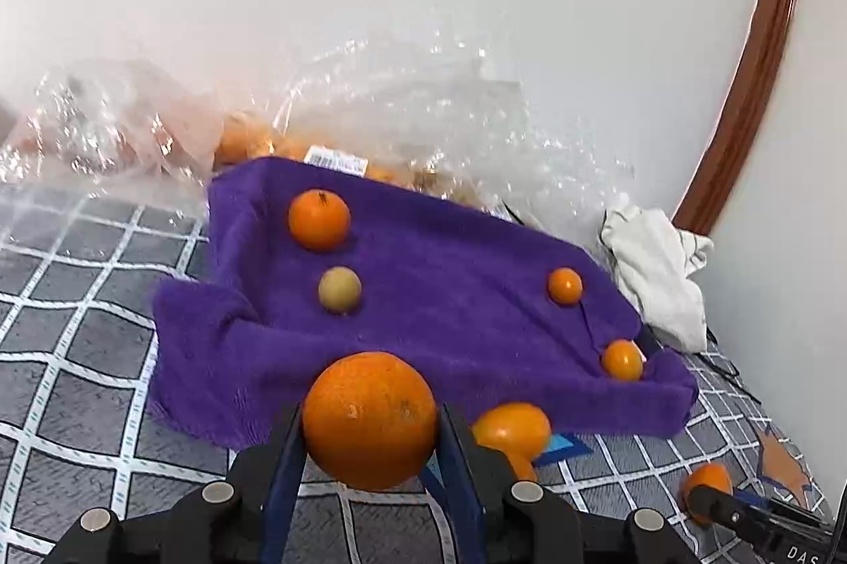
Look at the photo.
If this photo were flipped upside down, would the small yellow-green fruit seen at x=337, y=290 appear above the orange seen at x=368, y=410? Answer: no
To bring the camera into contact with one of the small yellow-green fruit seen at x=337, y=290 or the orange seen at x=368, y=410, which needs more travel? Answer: the small yellow-green fruit
